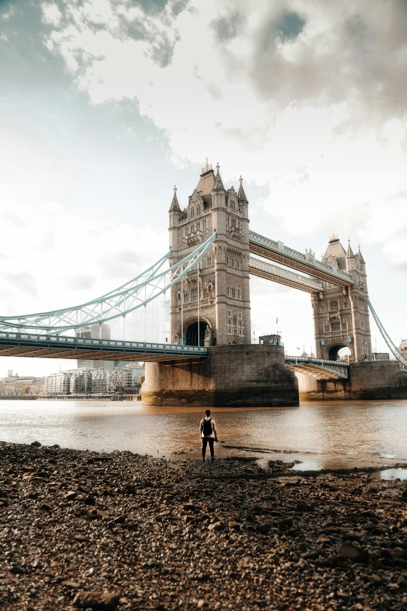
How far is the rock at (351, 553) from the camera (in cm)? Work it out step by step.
Edges: (339, 546), (368, 559)
Physical size ≈ 33.1 cm
Size in the image = sqrt((368 - 339)^2 + (559 - 546)^2) = 32 px
Focal length ≈ 410 px
Distance from the camera = focal length * physical size / size in the image = 410 * 33.1 / 32 = 424.1 cm
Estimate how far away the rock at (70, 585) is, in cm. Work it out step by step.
Edges: (62, 583), (81, 586)
Physical size ≈ 18.9 cm
Size in the image = sqrt((81 - 62)^2 + (586 - 583)^2) = 19 px
Distance from the camera = focal length * physical size / size in the image = 410 * 18.9 / 19 = 407.8 cm
